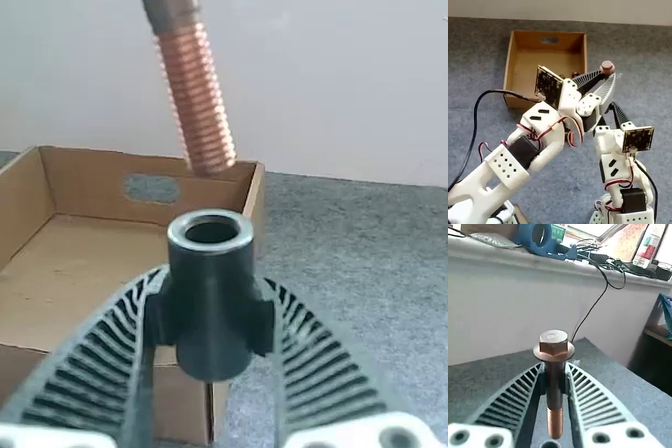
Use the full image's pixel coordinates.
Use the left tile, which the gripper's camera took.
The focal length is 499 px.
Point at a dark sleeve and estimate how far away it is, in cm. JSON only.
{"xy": [208, 289], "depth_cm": 10.9}
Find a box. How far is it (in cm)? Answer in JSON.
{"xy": [89, 255], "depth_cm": 37.3}
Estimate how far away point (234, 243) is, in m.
0.11
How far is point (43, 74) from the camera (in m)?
0.47
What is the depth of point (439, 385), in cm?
28.7
